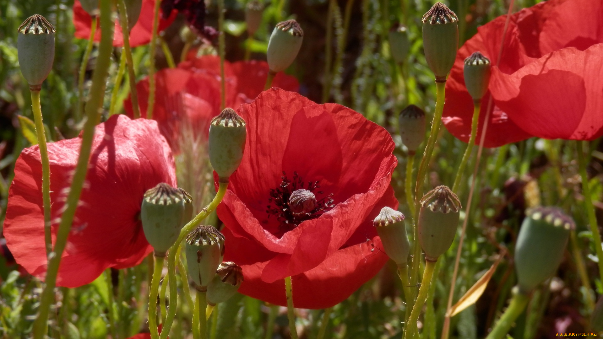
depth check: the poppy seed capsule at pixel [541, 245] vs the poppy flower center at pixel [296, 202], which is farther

The poppy flower center.

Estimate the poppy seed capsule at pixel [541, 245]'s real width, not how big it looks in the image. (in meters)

Approx. 0.011 metres.

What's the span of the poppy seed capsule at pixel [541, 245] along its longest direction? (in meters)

Approx. 0.021 metres.

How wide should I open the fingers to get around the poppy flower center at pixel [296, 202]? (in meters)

Approx. 0.022 metres.

